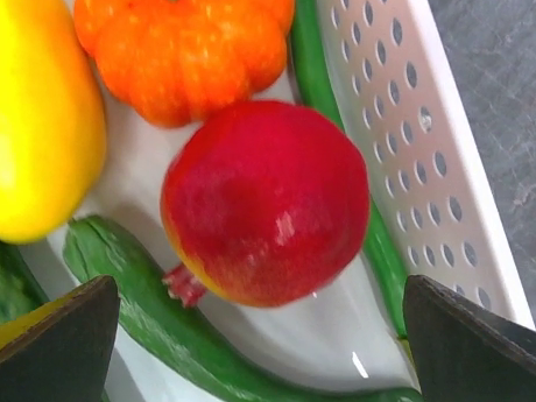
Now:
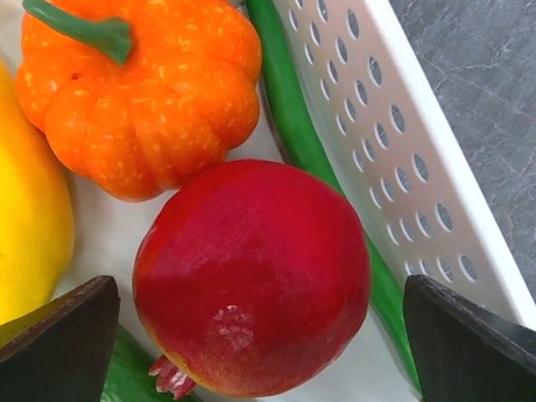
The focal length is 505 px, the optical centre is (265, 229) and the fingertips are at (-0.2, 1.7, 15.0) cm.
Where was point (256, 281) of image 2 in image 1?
[269, 207]
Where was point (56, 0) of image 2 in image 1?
out of view
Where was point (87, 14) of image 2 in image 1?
out of view
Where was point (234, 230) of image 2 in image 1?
[255, 161]
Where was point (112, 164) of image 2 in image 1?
[154, 88]
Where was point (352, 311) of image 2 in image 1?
[350, 237]
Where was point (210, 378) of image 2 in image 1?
[224, 279]
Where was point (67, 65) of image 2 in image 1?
out of view
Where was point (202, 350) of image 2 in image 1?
[220, 253]
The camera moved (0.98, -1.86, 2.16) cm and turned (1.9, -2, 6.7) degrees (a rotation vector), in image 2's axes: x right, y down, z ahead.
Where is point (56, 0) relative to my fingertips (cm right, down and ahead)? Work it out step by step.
Same point in image 1: out of view, so can't triangulate
Depth ≈ 15.6 cm
Right of the camera = (x − centre x) × depth / focal length = (56 − 265) × 15.6 / 505 = -6.5 cm
Down from the camera = (y − centre y) × depth / focal length = (0 − 229) × 15.6 / 505 = -7.1 cm
From the fingertips = (right, down, depth) − fingertips = (-6.5, -7.1, 15.6) − (-0.2, 1.7, 15.0) = (-6.3, -8.8, 0.6) cm
Would closing now pinch that exact spot? no
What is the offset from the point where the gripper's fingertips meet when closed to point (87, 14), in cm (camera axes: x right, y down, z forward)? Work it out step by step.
Same point in image 1: out of view, so can't triangulate
Depth ≈ 15.4 cm
Right of the camera = (x − centre x) × depth / focal length = (87 − 265) × 15.4 / 505 = -5.4 cm
Down from the camera = (y − centre y) × depth / focal length = (14 − 229) × 15.4 / 505 = -6.6 cm
From the fingertips = (right, down, depth) − fingertips = (-5.4, -6.6, 15.4) − (-0.2, 1.7, 15.0) = (-5.2, -8.3, 0.4) cm
Would closing now pinch that exact spot? no
